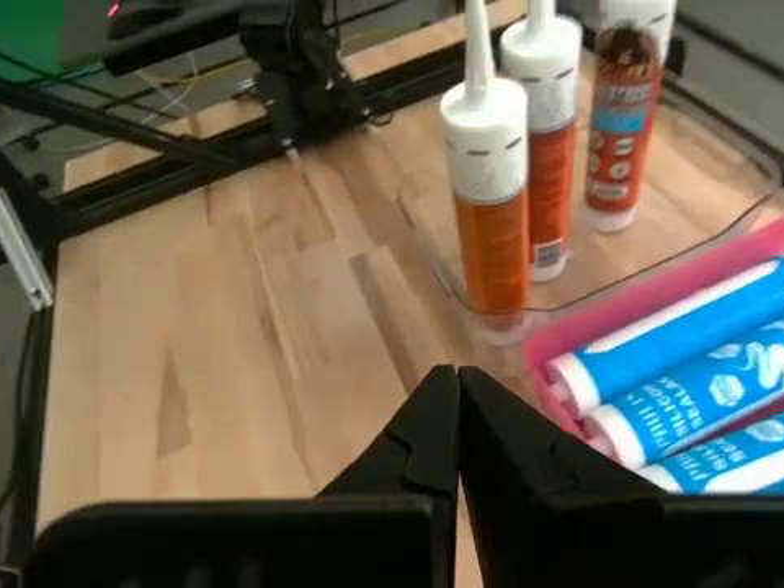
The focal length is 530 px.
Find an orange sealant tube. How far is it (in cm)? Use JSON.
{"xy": [485, 103], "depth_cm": 28.2}
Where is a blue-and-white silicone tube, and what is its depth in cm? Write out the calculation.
Position in the image: (596, 373)
Endpoints: (676, 302), (701, 354)
Apparent span = √((701 - 676)² + (354 - 302)²) = 58 px
Physical span ≈ 4.0 cm
Depth = focal length × physical span / apparent span = 530 × 4.0 / 58 = 36.6 cm
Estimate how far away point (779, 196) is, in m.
0.487
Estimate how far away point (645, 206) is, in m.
0.513
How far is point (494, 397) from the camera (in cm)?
8.7
